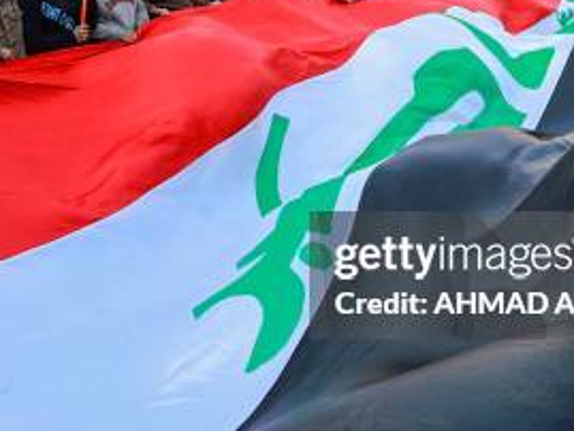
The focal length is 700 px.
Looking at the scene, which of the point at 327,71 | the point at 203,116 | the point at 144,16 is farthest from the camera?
the point at 144,16

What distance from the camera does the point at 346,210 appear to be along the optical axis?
3141 millimetres

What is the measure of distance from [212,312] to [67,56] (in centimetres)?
184

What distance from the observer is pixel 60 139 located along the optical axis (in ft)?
9.72

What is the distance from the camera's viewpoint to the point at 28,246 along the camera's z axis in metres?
2.48

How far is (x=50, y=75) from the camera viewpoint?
341 centimetres

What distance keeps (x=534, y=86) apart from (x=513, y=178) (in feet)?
7.08

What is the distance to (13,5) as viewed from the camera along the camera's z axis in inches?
157

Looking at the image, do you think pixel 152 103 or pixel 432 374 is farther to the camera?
pixel 152 103

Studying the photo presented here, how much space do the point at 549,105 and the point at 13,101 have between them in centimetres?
323

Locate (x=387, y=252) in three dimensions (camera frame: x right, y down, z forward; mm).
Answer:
(360, 128, 2704)

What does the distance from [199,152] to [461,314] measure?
4.35 feet

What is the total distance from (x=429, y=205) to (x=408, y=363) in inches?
26.4

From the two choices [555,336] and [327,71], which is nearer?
[555,336]

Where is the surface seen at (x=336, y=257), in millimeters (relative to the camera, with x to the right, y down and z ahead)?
(182, 155, 2847)

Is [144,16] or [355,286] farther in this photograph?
[144,16]

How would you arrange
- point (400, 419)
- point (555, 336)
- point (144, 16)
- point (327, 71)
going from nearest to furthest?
point (400, 419), point (555, 336), point (327, 71), point (144, 16)

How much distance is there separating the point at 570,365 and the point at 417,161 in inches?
56.6

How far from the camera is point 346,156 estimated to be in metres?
3.49

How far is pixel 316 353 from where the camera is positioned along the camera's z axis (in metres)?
2.50

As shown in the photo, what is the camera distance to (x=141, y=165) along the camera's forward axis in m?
2.92

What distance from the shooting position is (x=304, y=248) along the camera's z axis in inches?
115

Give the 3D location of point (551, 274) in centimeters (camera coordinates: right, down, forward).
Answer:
(76, 16, 220)
